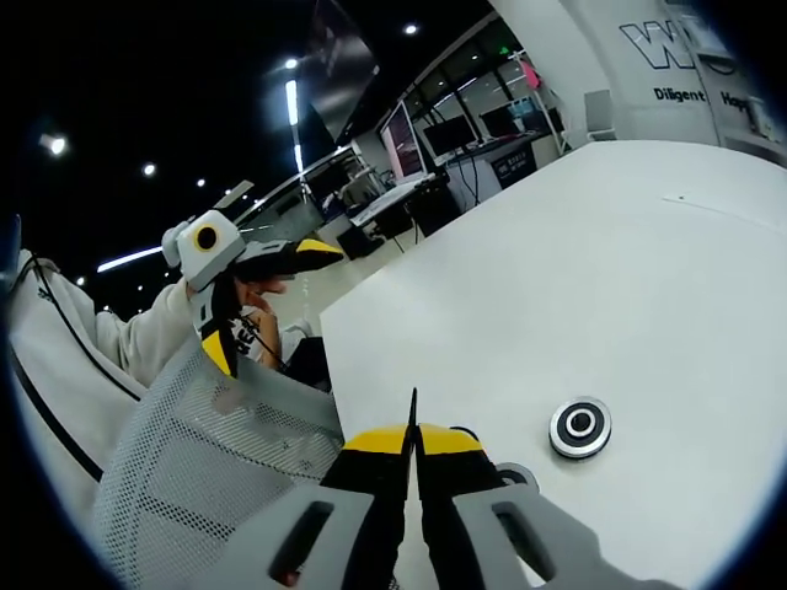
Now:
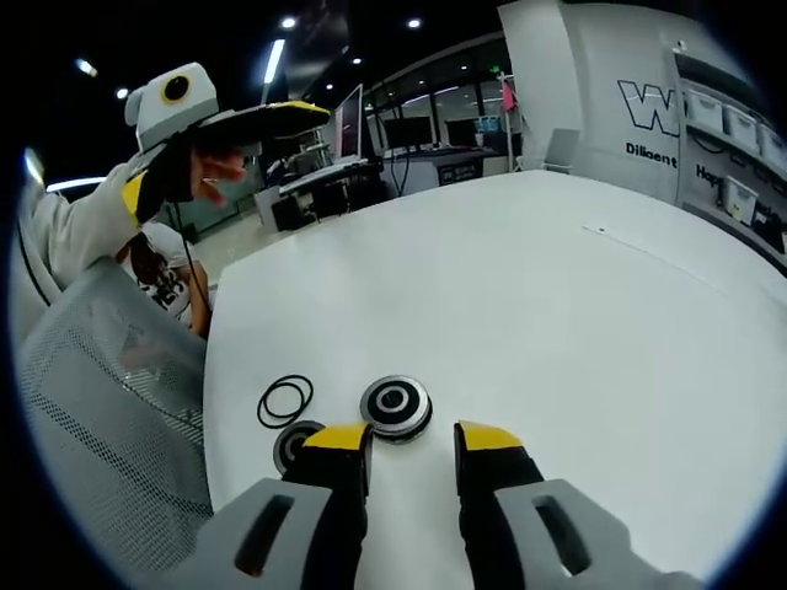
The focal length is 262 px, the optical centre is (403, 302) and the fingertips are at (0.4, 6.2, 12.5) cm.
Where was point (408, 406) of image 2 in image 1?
[595, 429]
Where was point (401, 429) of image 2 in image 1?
[589, 450]
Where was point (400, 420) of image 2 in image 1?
[586, 443]
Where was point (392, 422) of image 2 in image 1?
[581, 445]
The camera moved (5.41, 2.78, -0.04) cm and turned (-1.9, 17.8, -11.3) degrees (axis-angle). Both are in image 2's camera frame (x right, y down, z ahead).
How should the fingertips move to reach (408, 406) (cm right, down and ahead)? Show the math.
In image 1: (595, 429)
Lens distortion: too large to triangulate
Estimated depth ≈ 14.0 cm
Right of the camera ≈ 0.3 cm
Down from the camera ≈ 5.9 cm
Offset = (right, down, depth) - fingertips = (0.3, 5.9, 14.0) - (0.4, 6.2, 12.5) = (-0.1, -0.3, 1.5) cm
Would closing now pinch that exact spot? maybe
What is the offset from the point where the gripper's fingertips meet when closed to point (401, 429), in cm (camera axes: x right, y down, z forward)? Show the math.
In image 1: (589, 450)
Lens distortion: too large to triangulate
Estimated depth ≈ 13.0 cm
Right of the camera ≈ -0.2 cm
Down from the camera ≈ 6.9 cm
Offset = (right, down, depth) - fingertips = (-0.2, 6.9, 13.0) - (0.4, 6.2, 12.5) = (-0.6, 0.7, 0.5) cm
Would closing now pinch that exact spot? yes
